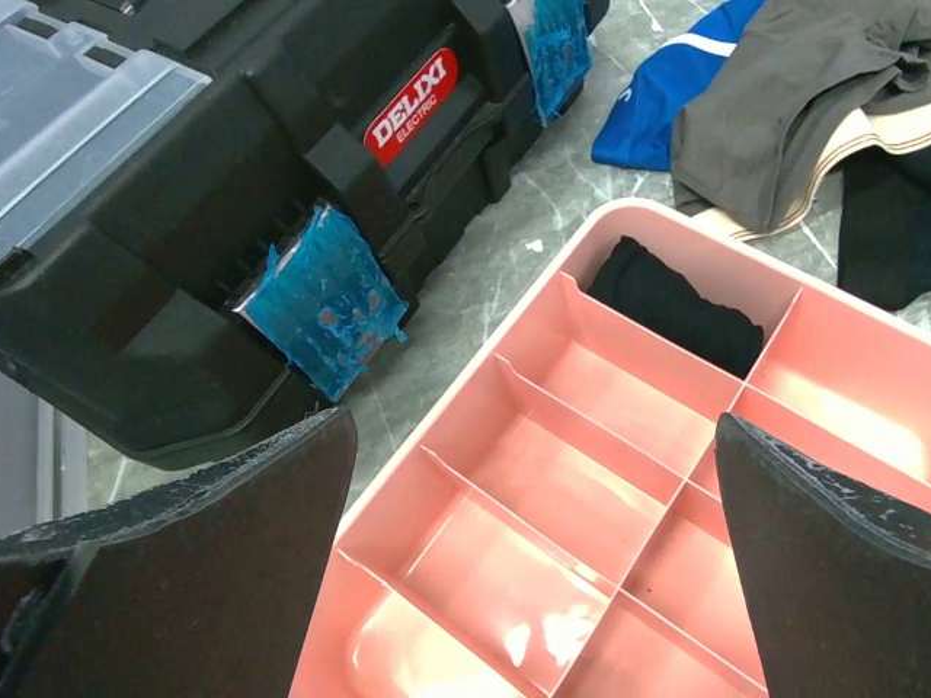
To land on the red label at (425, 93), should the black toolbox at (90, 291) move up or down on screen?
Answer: up
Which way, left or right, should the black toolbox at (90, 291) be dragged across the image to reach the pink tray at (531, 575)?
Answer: right
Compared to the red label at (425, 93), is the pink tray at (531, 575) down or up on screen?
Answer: down
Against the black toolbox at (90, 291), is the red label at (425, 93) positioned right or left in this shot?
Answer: right
